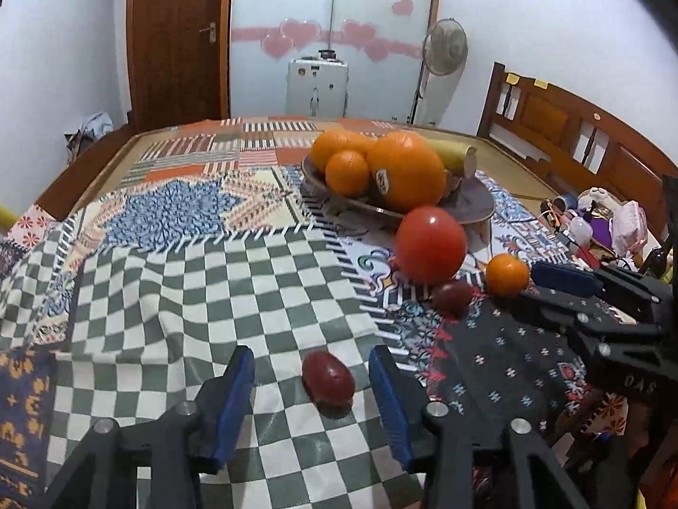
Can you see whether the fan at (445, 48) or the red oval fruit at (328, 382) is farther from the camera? fan
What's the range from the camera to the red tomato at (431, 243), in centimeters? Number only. 15.7
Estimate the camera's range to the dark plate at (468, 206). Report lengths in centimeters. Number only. 24.8
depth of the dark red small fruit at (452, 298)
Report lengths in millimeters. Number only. 159
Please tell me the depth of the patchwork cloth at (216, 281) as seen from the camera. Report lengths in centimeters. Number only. 17.8
